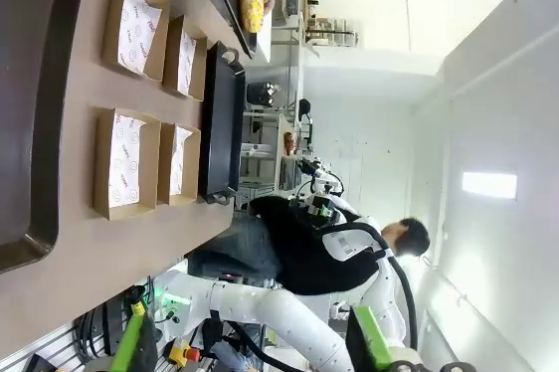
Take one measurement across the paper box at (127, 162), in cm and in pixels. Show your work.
Physical size ≈ 15.5 cm
Edge pixels: (124, 217), (130, 110)
Size in pixels = √((130 − 124)² + (217 − 110)²) = 107 px
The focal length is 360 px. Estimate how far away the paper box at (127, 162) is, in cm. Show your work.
Depth = focal length × physical size / size in pixels = 360 × 15.5 / 107 = 52.1 cm
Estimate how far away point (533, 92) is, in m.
2.191
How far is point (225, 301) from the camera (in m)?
1.004
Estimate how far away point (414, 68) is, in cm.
427.4
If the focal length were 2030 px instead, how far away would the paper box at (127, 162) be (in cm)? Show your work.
Depth = focal length × physical size / size in pixels = 2030 × 15.5 / 107 = 294.1 cm
